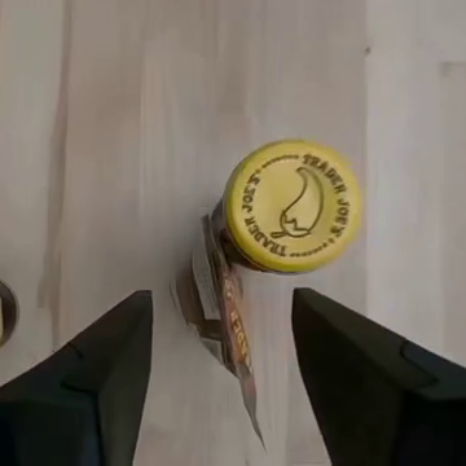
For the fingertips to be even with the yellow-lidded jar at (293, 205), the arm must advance 1.9 in.
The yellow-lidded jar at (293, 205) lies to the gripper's right.
